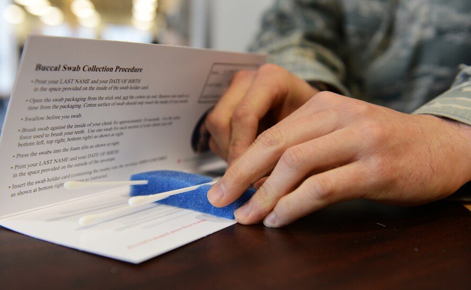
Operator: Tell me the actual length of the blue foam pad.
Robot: 6.8 cm.
